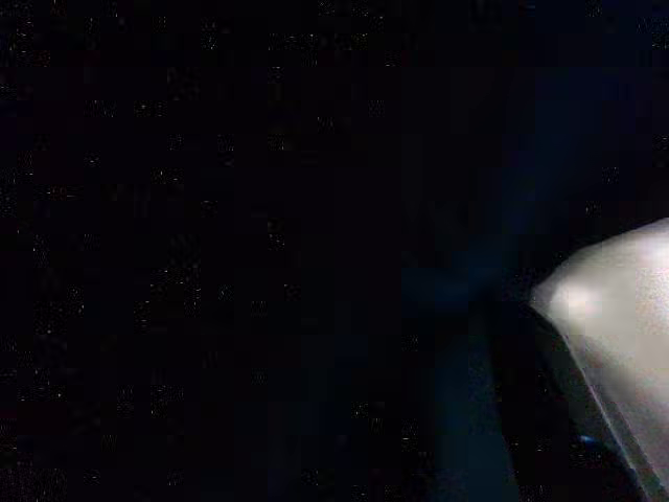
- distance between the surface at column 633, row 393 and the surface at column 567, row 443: 1.7 in
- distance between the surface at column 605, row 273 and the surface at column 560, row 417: 1.9 in
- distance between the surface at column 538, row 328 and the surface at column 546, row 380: 0.5 in
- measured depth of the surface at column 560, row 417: 2.6 in
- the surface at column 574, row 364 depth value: 2.9 in
